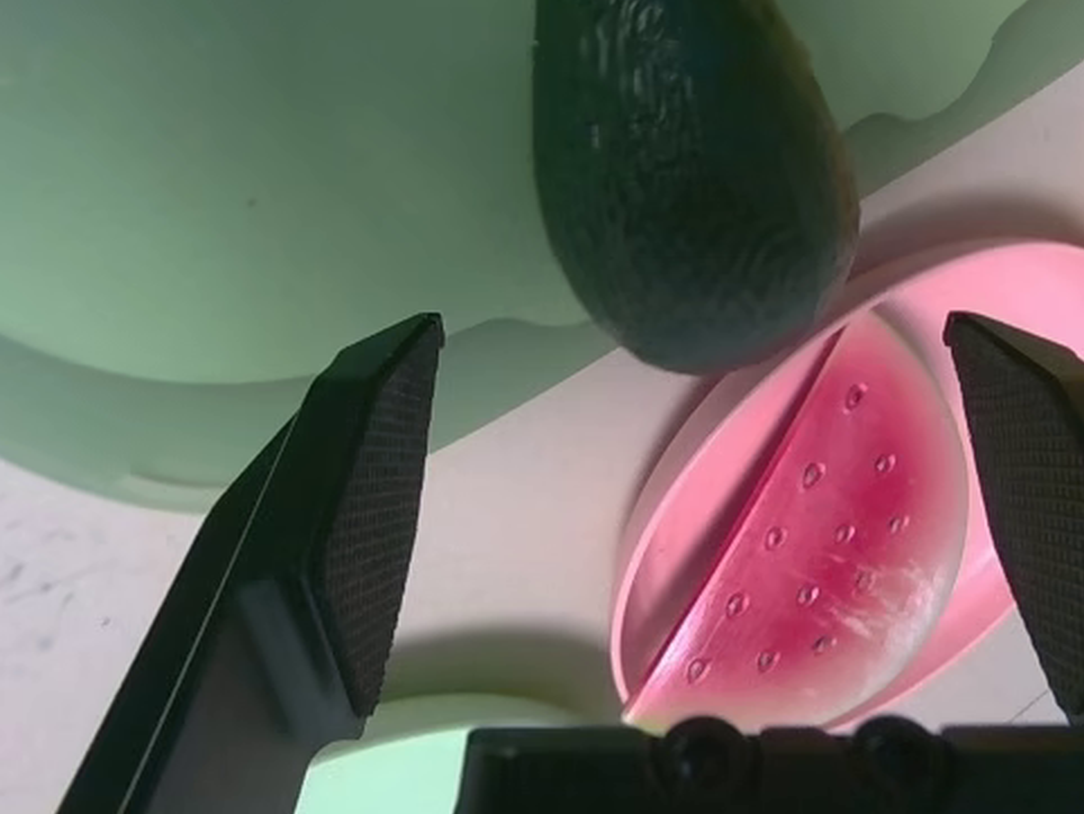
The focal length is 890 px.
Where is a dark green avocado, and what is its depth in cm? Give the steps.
Location: (691, 169)
Edges: (537, 165), (796, 46)
Size in pixels = √((796 − 537)² + (165 − 46)²) = 285 px
Real size ≈ 4.8 cm
Distance = focal length × real size ÷ size in pixels = 890 × 4.8 ÷ 285 = 15.0 cm
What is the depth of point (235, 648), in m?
0.078
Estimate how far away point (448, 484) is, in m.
0.219
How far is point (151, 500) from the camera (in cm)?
18.9
